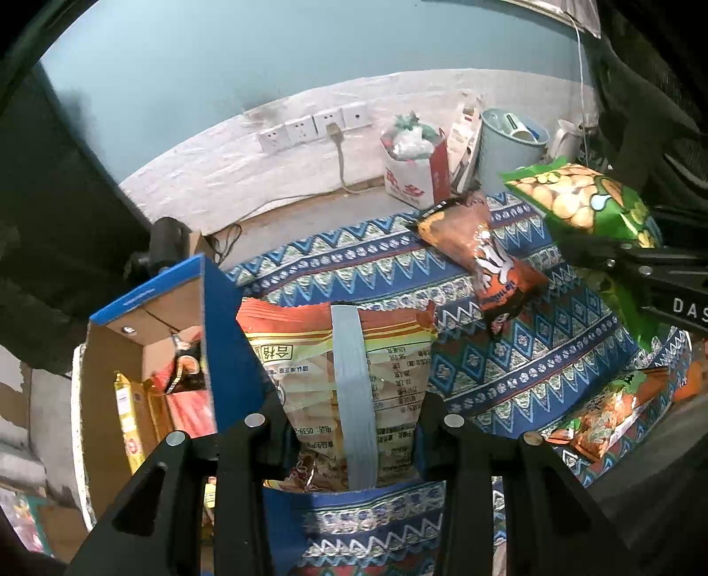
Query: Tell me by how much the blue box @ (177, 355) is farther from the camera than the orange bag @ (350, 355).
Result: ~14.4 centimeters
Query: Tell me by how much point (318, 196) is farther from the camera than point (231, 476).
Result: ~86.3 centimeters
Query: Tell me by how much point (236, 387) is farther from the camera than point (382, 480).
Result: ~13.9 centimeters
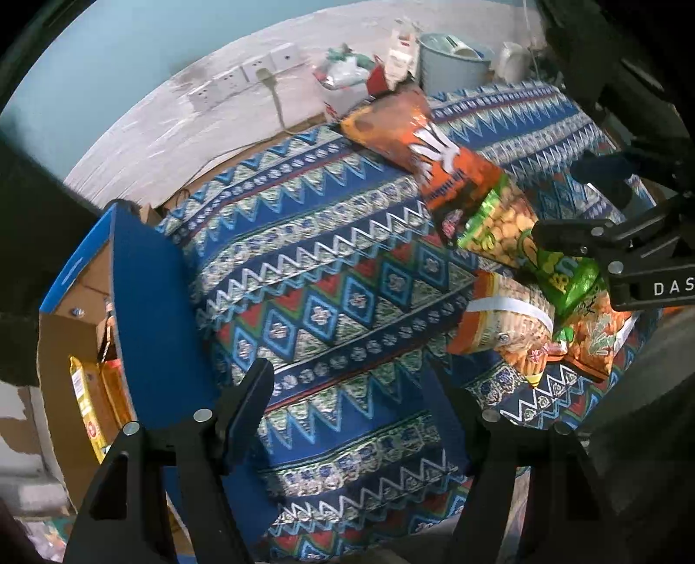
Query: Tell me by how much the table @ (304, 243) is farther from the camera than the striped orange bag @ (504, 326).
Result: ~8.4 centimeters
Query: Tell me by how much the open cardboard box @ (143, 295) is farther from the camera than point (196, 428).
Result: ~10.8 centimeters
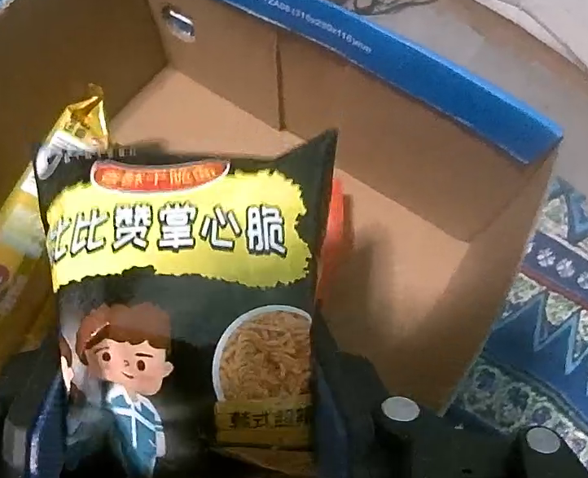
Query: Tell me by how much point (8, 27) is farther from the camera than point (453, 456).
Result: ~11.2 centimeters
Query: Tell me by how much point (557, 326) is farther from the camera than point (385, 440).
Result: ~15.6 centimeters
